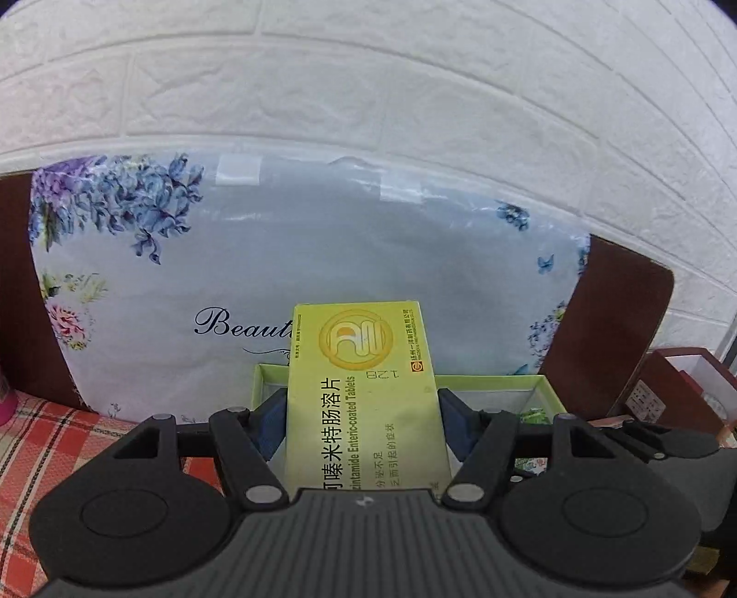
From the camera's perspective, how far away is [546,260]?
0.258m

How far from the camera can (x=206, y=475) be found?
254mm

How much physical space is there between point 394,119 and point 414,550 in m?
0.239

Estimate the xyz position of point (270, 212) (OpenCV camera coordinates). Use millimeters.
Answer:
(-61, -64, 210)

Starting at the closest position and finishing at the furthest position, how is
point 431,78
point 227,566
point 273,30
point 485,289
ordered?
1. point 227,566
2. point 273,30
3. point 431,78
4. point 485,289

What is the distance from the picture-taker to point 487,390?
1.016 feet

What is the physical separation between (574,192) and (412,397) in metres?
0.254

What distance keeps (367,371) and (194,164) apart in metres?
0.171

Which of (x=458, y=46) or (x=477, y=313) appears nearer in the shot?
(x=458, y=46)

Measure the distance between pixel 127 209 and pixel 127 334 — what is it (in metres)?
0.106

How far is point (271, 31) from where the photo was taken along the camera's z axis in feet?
0.542

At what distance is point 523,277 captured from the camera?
263mm

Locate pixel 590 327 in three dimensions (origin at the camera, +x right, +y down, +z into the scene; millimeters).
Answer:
(242, 16, 309)

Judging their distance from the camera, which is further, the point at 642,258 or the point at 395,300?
the point at 642,258

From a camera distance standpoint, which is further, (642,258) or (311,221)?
(642,258)

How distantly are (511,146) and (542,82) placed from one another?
2.60 inches

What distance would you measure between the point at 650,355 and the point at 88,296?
0.689 metres

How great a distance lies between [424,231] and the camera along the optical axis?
0.232m

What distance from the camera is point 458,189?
23.1 cm

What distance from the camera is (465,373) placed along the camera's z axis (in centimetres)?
30.6

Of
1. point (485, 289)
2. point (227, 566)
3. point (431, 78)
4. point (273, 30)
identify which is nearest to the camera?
point (227, 566)

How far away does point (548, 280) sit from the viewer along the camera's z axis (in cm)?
26.9

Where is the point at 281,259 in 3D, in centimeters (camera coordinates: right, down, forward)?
(-5.6, -3.6, 22.6)
